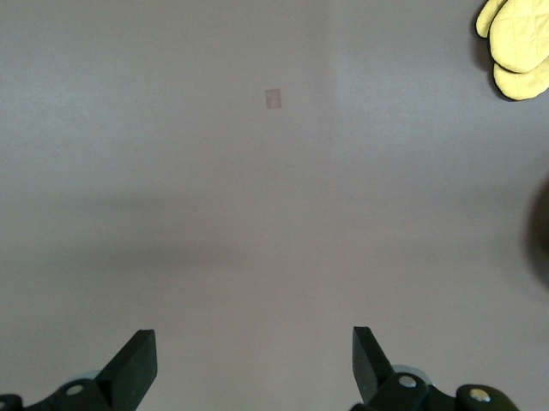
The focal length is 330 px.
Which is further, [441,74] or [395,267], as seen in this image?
[395,267]

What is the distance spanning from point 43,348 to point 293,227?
0.503 m

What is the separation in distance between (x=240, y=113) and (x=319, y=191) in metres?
0.180

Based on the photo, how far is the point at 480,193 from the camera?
56.4cm

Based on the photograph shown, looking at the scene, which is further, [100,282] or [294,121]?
[100,282]

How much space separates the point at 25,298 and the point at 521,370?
0.921 m

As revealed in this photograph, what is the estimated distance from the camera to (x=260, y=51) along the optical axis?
512mm

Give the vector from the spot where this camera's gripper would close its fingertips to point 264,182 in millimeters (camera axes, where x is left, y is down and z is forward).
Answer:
(10, -106, 385)

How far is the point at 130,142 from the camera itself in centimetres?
53.1

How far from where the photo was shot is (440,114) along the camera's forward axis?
537 millimetres

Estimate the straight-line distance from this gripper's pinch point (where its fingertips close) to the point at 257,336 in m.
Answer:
0.471

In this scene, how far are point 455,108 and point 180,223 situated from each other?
1.607 ft

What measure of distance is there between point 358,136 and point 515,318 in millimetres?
454

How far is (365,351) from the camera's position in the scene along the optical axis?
12.5 cm

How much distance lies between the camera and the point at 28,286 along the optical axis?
1.877 feet

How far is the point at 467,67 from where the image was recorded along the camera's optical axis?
524mm

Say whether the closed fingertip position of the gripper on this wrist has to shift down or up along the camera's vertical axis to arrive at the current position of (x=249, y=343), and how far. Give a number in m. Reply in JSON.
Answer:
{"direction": "down", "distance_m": 0.184}

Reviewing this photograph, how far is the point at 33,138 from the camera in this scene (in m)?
0.525

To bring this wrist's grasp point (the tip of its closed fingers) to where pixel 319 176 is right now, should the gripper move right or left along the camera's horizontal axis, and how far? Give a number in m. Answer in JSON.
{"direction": "right", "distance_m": 0.080}

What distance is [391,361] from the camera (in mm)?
620

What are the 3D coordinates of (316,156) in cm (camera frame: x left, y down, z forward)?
(-6.3, -8.7, 54.4)

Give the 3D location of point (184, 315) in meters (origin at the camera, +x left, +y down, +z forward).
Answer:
(0.165, 0.190, 0.591)

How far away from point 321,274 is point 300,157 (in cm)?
20.7

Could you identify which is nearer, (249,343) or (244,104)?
(244,104)

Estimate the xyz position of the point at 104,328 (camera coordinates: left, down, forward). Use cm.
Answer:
(31.0, 21.4, 59.2)
